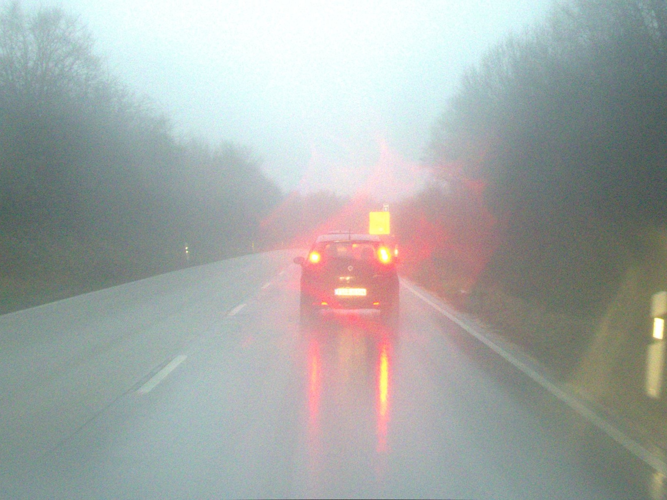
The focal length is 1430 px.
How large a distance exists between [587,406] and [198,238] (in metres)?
51.1

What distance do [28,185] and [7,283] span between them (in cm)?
1244

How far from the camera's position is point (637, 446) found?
1031 cm

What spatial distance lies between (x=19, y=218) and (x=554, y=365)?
34027 millimetres

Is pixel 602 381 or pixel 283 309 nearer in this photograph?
pixel 602 381

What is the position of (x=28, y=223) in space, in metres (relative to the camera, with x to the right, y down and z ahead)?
(-10.24, -0.90, 47.98)

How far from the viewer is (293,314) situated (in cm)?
2287

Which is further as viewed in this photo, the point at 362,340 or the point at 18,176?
the point at 18,176

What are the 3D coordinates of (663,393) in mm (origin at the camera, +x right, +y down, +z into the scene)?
(2947, 1277, 12755)

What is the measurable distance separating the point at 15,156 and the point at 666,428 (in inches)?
1522

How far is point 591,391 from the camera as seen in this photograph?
13670 millimetres

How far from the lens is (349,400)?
75.2ft

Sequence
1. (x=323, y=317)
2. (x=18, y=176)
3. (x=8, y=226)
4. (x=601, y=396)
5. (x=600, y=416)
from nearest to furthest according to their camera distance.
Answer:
(x=600, y=416) → (x=601, y=396) → (x=323, y=317) → (x=8, y=226) → (x=18, y=176)

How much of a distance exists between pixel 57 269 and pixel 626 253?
103 feet

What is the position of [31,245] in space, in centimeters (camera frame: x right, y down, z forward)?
(-936, -15, 4429)

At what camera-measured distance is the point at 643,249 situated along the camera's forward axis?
12848 mm

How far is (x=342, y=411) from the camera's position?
22836 millimetres

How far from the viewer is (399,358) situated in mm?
22893

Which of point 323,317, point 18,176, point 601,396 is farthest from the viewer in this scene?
point 18,176

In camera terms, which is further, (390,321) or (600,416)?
(390,321)

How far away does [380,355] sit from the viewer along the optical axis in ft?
75.4

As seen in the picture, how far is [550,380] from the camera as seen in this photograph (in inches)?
575

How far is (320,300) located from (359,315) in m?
0.67
